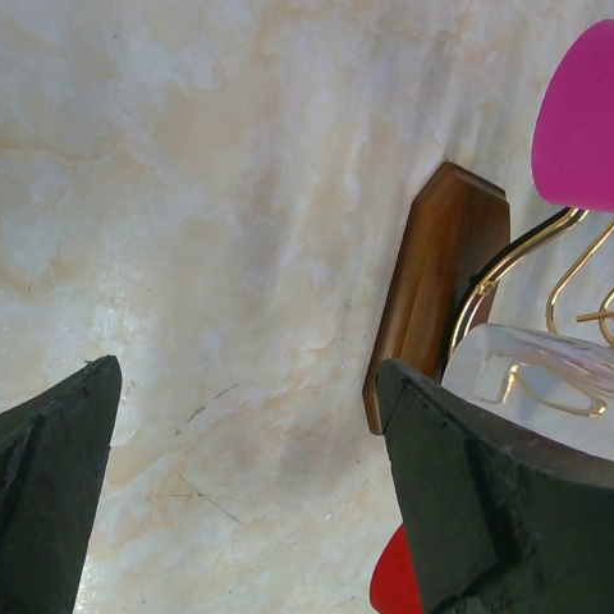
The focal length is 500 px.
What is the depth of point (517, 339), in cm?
25.2
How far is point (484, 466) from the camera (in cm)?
8.1
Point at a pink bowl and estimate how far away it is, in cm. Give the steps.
Location: (590, 146)
Edges: (590, 28), (590, 209)
Apparent size = 209 − 28 = 181 px
Actual size ≈ 7.8 cm
Depth = focal length × actual size / apparent size = 500 × 7.8 / 181 = 21.5 cm
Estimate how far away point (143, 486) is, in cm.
28.0
